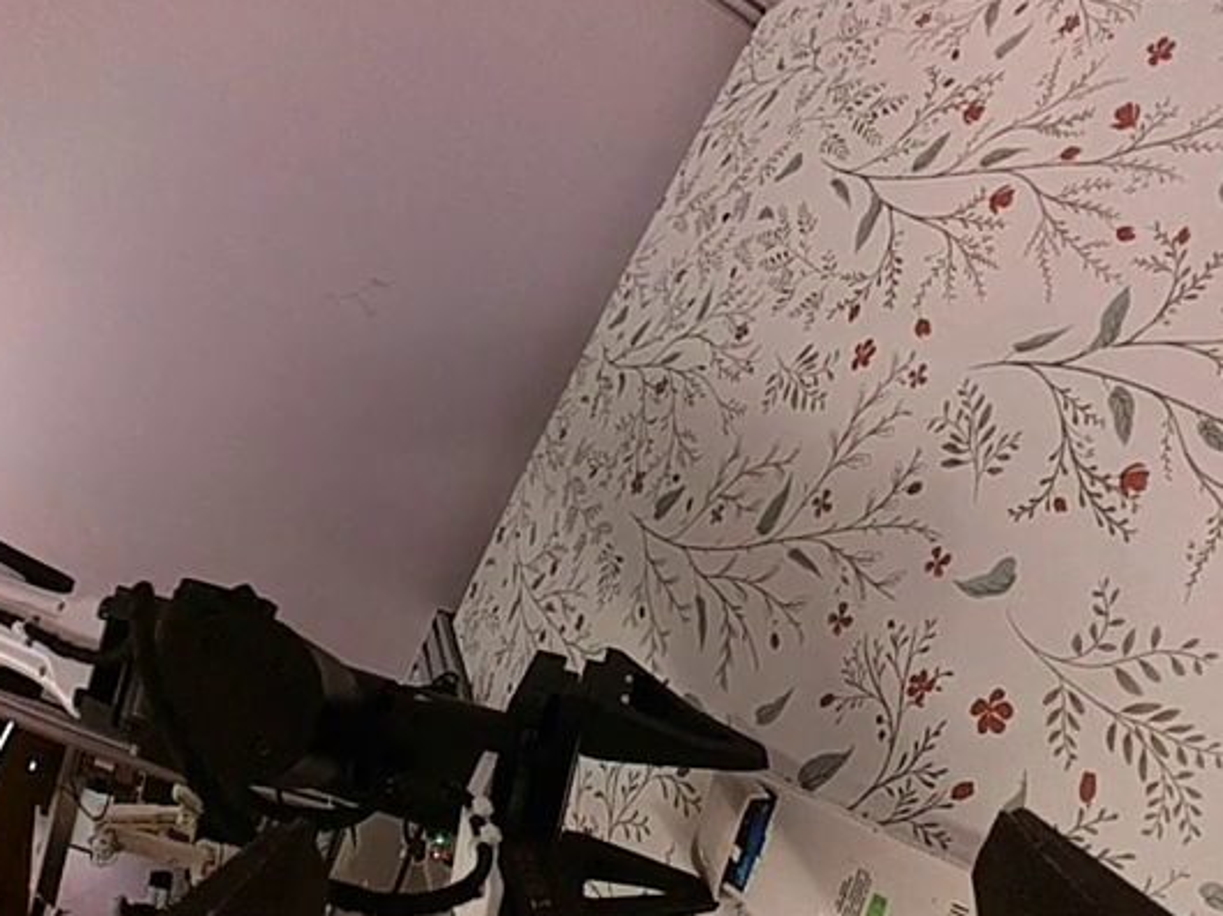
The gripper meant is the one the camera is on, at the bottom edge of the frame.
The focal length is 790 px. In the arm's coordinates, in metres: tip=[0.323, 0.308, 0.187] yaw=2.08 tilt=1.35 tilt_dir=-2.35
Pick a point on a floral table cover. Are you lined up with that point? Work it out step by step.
Floral table cover: at (955, 454)
Where the gripper would land if it went straight down: (1140, 912)
Offset right in the picture ≈ -0.010 m
Offset up in the picture ≈ 0.192 m
Picture right, in the arm's axes = (cos(yaw), sin(yaw)) = (cos(2.08), sin(2.08)) = (-0.487, 0.873)
Picture up, in the arm's axes = (-sin(yaw), cos(yaw)) = (-0.873, -0.487)
Move = offset right × picture right + offset up × picture up = -0.010 × (-0.487, 0.873) + 0.192 × (-0.873, -0.487) = (-0.163, -0.102) m
Goal = tip + move = (0.323, 0.308) + (-0.163, -0.102) = (0.160, 0.206) m
Distance to move = √((-0.163)² + (-0.102)²) = 0.192 m
Lined up (within 0.02 m)? 0.192 ≥ 0.02, so no
